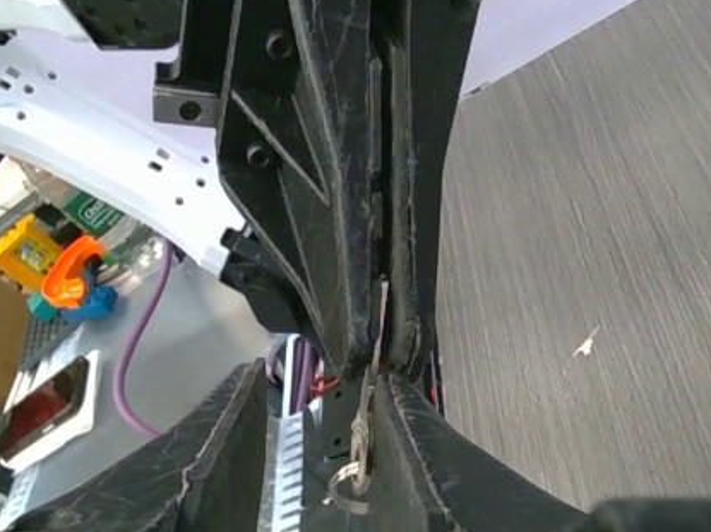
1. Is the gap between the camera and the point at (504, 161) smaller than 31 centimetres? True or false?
false
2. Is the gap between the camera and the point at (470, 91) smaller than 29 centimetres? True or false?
false
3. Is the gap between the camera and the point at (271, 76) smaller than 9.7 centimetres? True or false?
false
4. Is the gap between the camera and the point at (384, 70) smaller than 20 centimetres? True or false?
true
